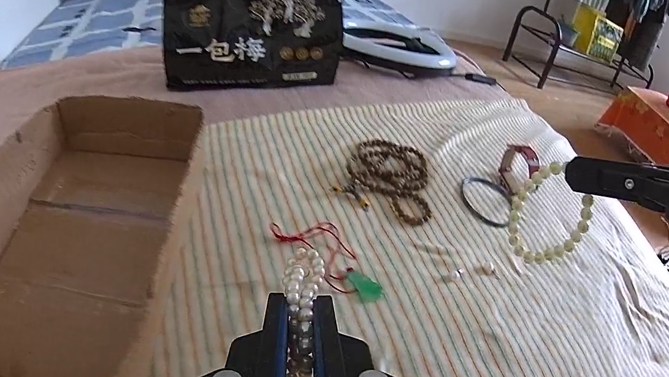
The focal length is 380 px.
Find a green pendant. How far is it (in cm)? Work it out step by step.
Location: (368, 289)
Endpoints: (346, 279), (380, 298)
Size in the image = √((380 - 346)² + (298 - 279)²) = 39 px
Actual size ≈ 2.9 cm
Distance = focal length · actual size / size in the image = 380 · 2.9 / 39 = 28.3 cm
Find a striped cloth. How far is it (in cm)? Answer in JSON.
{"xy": [590, 344], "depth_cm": 24.7}
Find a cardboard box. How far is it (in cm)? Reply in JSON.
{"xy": [42, 289], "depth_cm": 22.7}
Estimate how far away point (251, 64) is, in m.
0.46
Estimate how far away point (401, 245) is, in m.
0.31
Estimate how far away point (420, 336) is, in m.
0.25
